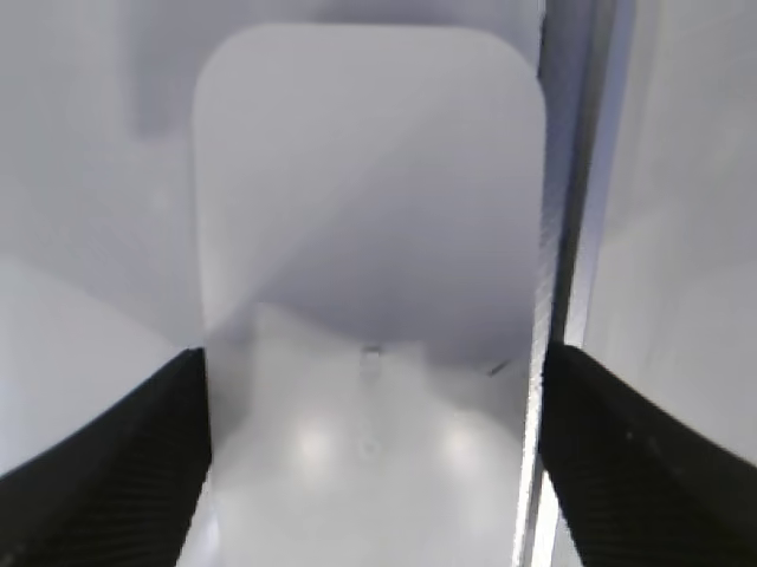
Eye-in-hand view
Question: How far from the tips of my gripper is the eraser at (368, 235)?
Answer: 1.3 in

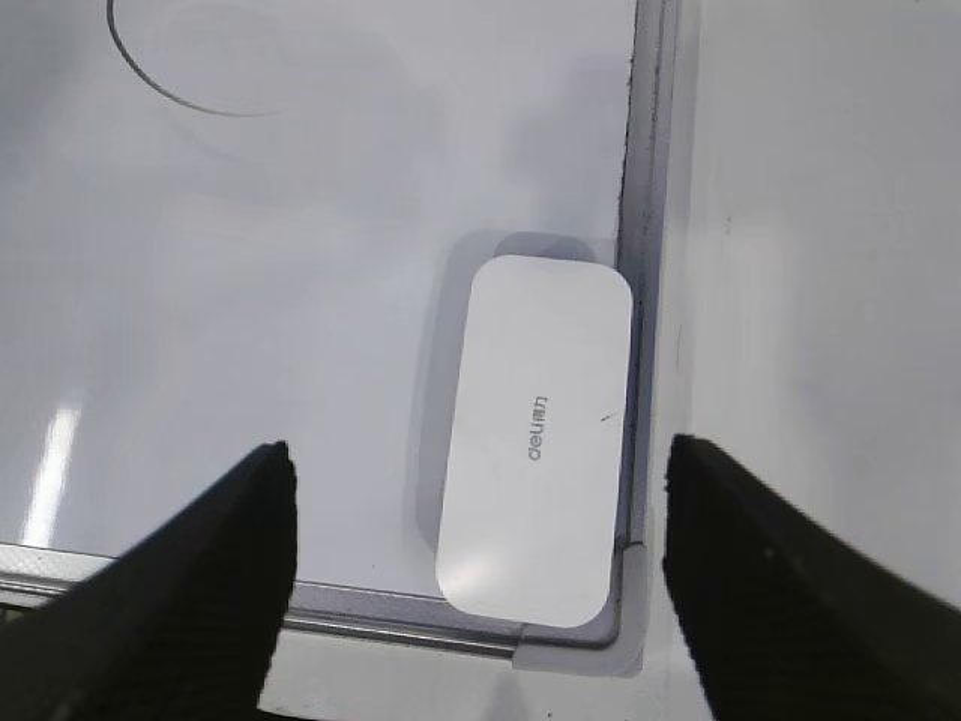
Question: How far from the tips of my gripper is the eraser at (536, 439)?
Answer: 5.6 in

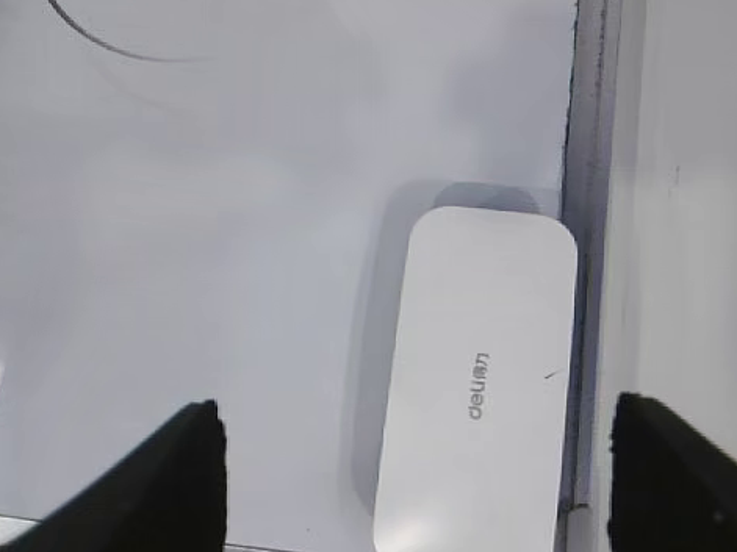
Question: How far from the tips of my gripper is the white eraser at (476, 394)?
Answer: 5.6 in

